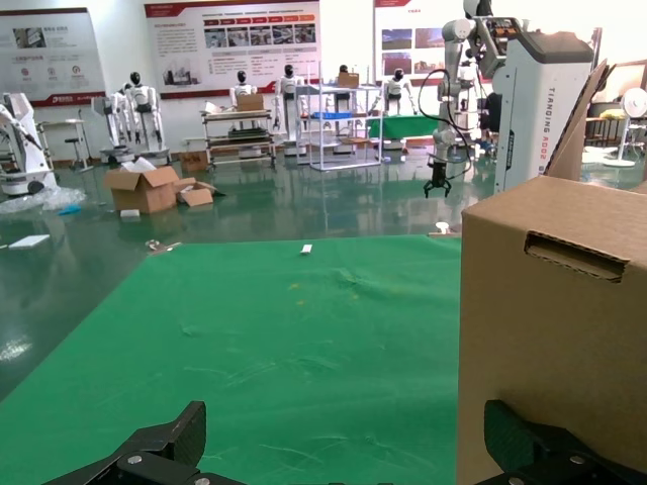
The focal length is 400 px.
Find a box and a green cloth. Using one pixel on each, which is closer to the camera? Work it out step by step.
Box: pixel (147, 192), depth ~ 370.9 cm
Green cloth: pixel (319, 356), depth ~ 54.5 cm
Comparison: 54.5 < 370.9
Answer: green cloth
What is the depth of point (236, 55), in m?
5.891
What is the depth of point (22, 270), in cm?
288.2
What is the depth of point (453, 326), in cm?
58.9
